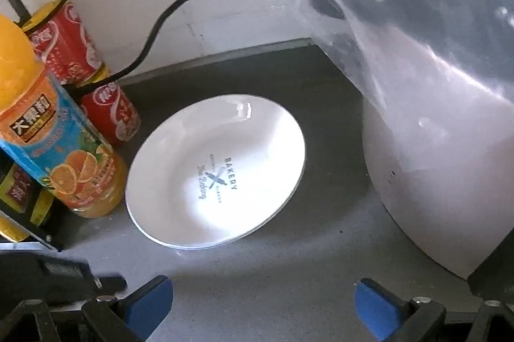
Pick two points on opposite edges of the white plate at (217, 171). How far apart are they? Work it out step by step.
Actual span ≈ 17.3 cm
Edges: (128, 211), (301, 132)
Span in the image = √((301 − 128)² + (211 − 132)²) = 190 px
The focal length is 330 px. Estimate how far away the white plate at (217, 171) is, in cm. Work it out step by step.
Distance from the camera = focal length × actual span / span in the image = 330 × 17.3 / 190 = 30.0 cm
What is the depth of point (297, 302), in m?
0.249
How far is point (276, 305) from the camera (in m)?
0.252
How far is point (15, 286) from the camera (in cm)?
14.5
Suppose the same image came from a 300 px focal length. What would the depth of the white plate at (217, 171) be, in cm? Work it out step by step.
Distance from the camera = focal length × actual span / span in the image = 300 × 17.3 / 190 = 27.3 cm
